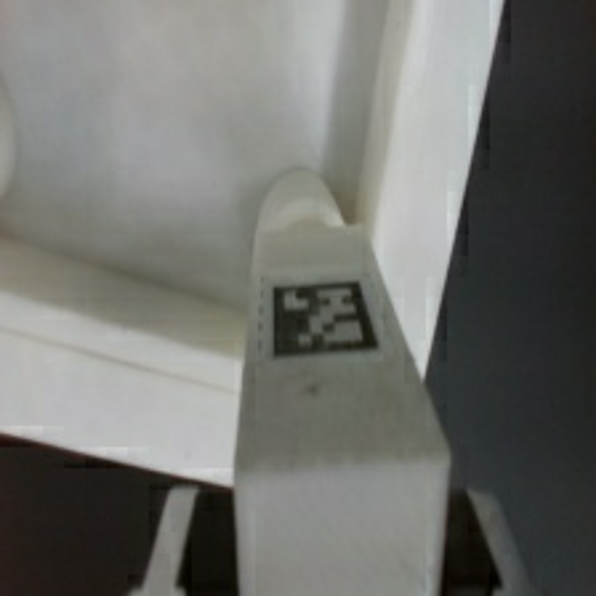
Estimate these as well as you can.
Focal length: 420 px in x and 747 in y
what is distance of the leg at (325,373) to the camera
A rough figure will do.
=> ~0.07 m
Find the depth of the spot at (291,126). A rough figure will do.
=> ~0.15 m
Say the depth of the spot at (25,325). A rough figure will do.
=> ~0.13 m
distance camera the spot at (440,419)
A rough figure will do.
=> ~0.18 m
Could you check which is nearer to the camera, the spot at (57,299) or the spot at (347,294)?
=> the spot at (347,294)
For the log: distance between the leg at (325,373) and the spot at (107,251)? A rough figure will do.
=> ~0.11 m
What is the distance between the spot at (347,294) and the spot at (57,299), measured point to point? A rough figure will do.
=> ~0.10 m
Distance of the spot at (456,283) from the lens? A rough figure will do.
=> ~0.17 m
